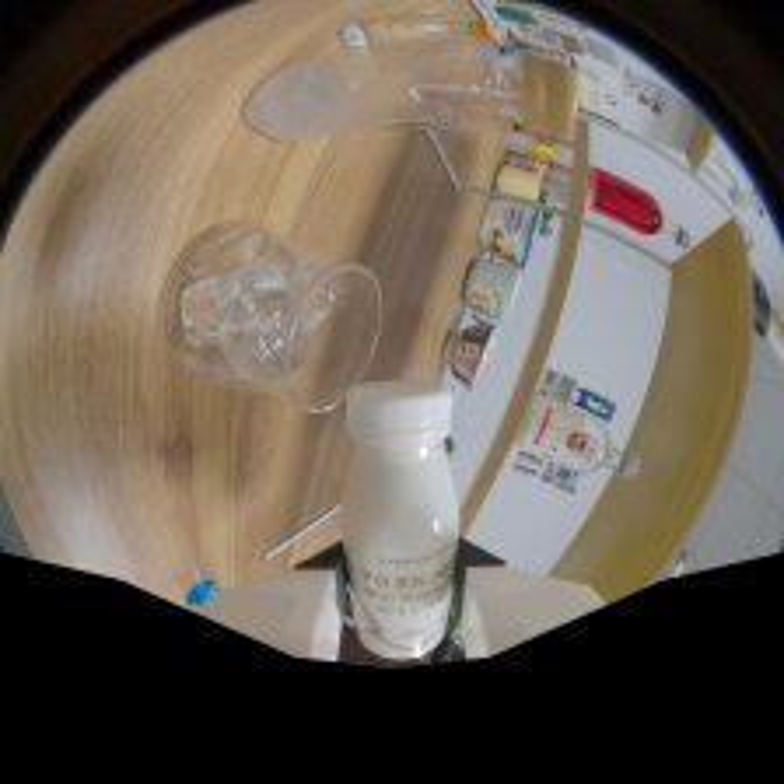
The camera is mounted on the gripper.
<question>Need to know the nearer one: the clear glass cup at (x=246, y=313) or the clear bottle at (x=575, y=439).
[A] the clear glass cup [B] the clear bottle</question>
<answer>[A] the clear glass cup</answer>
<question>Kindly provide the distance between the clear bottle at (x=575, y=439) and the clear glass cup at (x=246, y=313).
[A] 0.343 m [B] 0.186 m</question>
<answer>[B] 0.186 m</answer>
